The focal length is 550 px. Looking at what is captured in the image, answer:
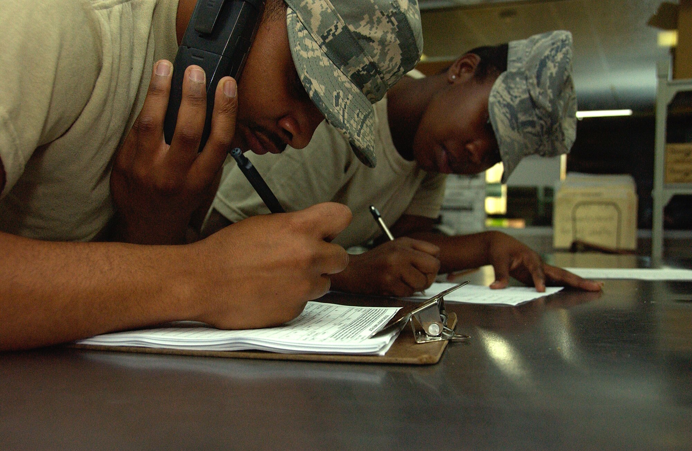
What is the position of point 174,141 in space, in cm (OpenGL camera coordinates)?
(-21, 10, -67)

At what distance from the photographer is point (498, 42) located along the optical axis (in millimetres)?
5465

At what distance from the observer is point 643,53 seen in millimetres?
5898

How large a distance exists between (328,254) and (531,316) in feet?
1.17

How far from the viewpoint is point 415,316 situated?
1.89 ft

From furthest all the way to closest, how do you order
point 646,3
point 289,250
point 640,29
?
point 640,29 > point 646,3 > point 289,250

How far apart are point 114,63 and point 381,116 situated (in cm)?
78

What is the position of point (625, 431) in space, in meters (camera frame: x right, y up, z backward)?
(0.19, -0.14, -0.37)

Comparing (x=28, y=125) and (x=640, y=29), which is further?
(x=640, y=29)

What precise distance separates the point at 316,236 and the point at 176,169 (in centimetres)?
22

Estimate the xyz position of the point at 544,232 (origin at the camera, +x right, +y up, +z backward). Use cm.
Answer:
(247, -9, -686)

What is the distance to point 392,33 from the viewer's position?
0.71 metres

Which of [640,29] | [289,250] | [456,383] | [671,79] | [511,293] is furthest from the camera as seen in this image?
[640,29]

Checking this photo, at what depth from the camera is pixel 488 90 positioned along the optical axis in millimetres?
1244

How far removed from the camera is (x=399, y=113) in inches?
53.1

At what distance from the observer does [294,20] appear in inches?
25.9

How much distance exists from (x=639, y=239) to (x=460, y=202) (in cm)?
305

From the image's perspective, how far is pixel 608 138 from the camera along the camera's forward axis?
30.4 feet

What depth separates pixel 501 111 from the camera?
1208mm

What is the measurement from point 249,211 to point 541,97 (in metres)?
0.68

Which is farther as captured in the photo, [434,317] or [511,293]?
[511,293]

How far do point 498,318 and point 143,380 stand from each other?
500 millimetres

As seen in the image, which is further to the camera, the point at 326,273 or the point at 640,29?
the point at 640,29
